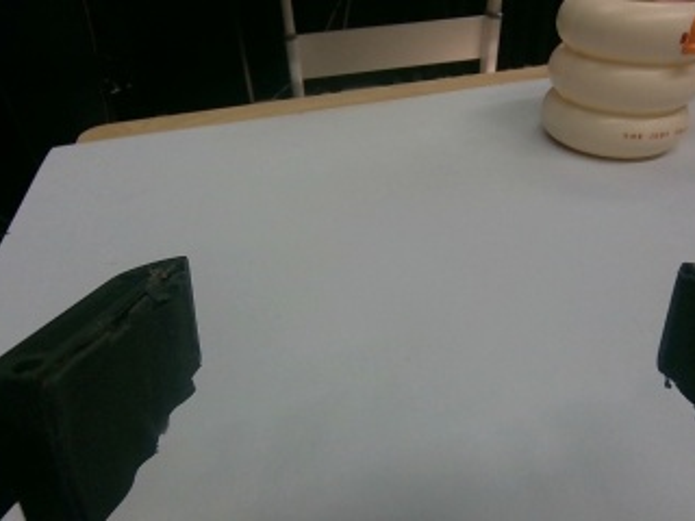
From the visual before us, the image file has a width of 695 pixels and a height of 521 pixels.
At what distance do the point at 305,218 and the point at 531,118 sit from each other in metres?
0.223

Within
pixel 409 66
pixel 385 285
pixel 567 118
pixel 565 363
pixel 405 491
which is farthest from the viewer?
pixel 409 66

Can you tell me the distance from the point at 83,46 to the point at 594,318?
130.6 centimetres

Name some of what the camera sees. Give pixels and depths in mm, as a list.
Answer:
- table (402, 283): 233 mm

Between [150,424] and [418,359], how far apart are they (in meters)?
0.135

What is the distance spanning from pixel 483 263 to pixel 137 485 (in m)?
0.176

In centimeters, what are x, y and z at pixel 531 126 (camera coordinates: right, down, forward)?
(14.8, -10.8, 36.9)

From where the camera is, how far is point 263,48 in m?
1.612

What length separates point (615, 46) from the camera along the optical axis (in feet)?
0.905

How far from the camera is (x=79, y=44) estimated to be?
114.0 centimetres

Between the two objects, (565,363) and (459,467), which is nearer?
(459,467)

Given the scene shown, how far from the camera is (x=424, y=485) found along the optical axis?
0.154 m

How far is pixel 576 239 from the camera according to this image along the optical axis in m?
0.249

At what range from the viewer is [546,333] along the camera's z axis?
0.656 feet

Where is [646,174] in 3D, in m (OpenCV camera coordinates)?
(0.199, -0.057, 0.299)

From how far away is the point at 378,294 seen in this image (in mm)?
228

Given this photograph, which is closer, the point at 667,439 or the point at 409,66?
the point at 667,439

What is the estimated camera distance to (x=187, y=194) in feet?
1.044
